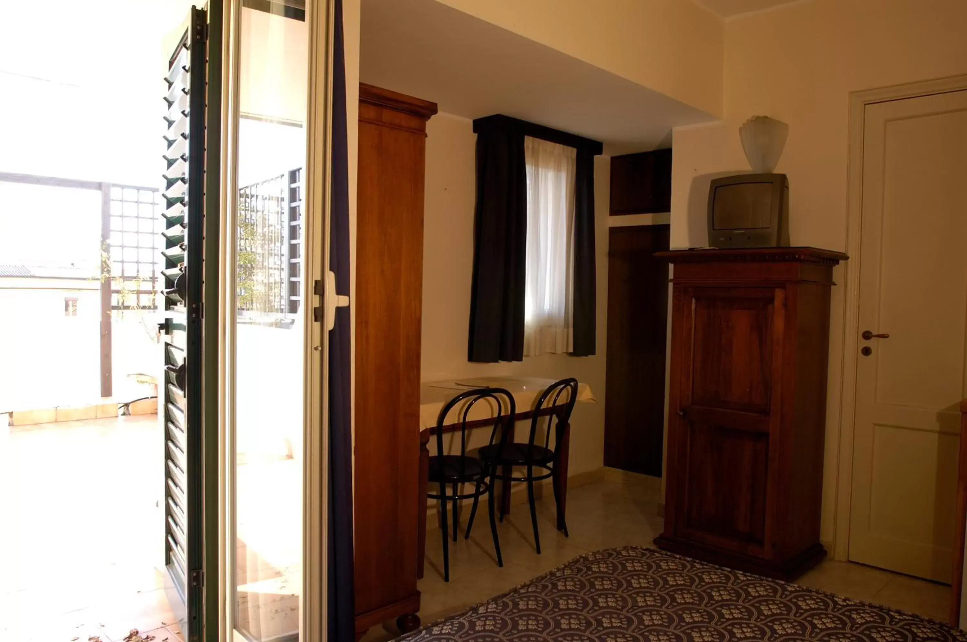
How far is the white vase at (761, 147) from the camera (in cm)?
353.5
